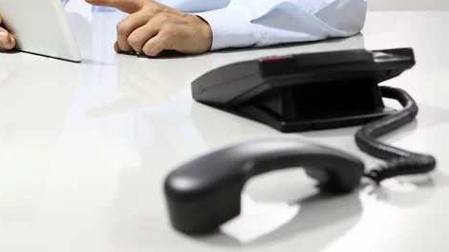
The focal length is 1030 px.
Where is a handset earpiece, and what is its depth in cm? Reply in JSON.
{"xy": [244, 161], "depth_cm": 85.6}
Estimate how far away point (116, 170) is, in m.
0.983
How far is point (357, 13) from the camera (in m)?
1.606
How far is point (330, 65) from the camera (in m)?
1.044
